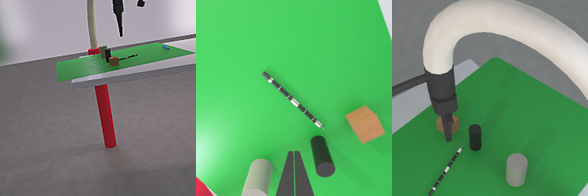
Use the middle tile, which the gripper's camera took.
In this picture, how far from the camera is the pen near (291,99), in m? 0.245 metres.
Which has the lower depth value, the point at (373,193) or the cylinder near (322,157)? The cylinder near (322,157).
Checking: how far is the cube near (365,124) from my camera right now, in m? 0.229 metres.
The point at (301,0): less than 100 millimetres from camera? No.
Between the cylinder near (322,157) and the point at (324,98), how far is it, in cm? 9.1 centimetres.
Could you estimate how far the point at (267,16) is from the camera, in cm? 21.0 centimetres.
